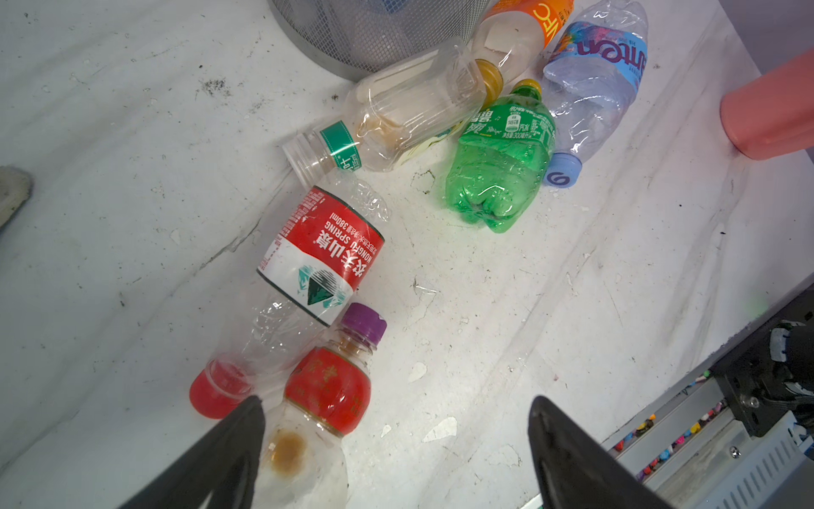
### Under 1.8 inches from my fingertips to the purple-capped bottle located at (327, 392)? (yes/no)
no

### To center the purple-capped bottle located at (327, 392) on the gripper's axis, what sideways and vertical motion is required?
left: 1.6 inches, down: 2.3 inches

